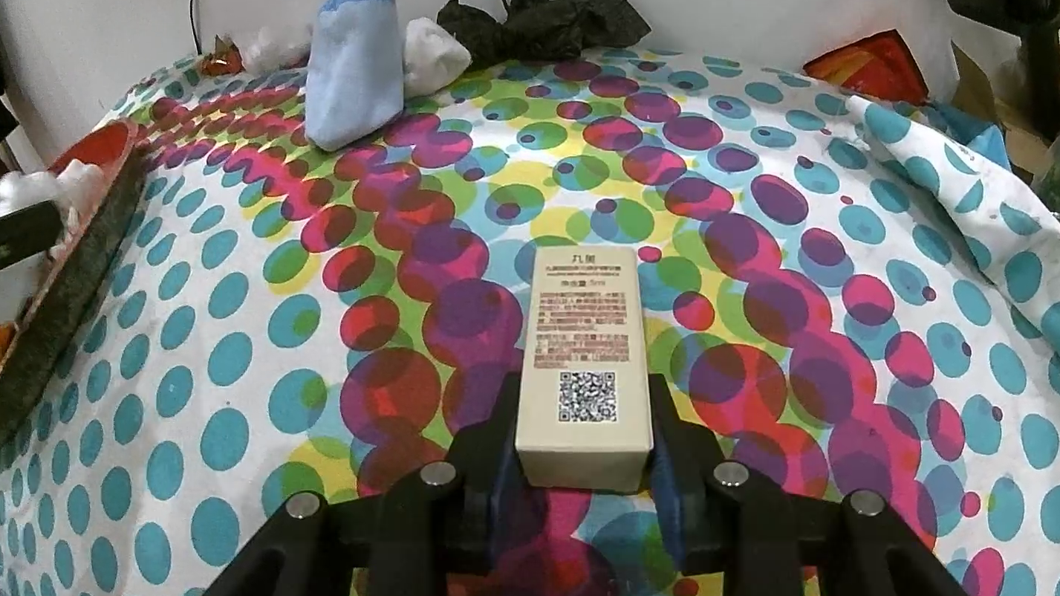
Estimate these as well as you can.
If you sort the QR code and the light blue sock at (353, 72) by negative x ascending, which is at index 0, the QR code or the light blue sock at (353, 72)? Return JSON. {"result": "the QR code"}
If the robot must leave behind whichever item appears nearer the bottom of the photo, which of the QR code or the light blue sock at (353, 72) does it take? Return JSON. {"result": "the light blue sock"}
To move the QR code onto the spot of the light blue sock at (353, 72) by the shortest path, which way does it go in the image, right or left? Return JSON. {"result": "left"}
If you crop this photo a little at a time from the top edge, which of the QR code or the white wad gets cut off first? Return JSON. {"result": "the white wad"}
